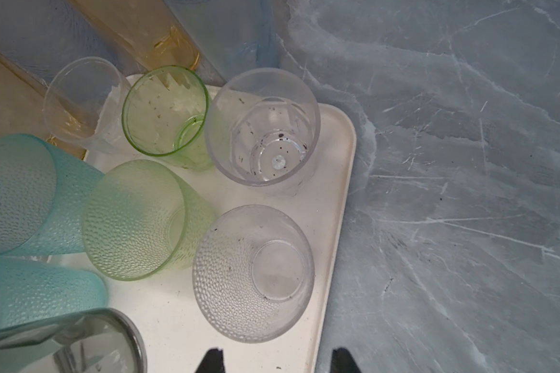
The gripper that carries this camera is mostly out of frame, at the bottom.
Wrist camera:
Relative to the hand, does the dimpled green tumbler at pixel (136, 222) fall on the left or right? Answer in a sentence. Measured against the claw, the dimpled green tumbler at pixel (136, 222) lies left.
What's the remaining forward stroke to the dimpled green tumbler at pixel (136, 222)? Answer in a sentence. The remaining forward travel before the fingers are even with the dimpled green tumbler at pixel (136, 222) is 121 mm.
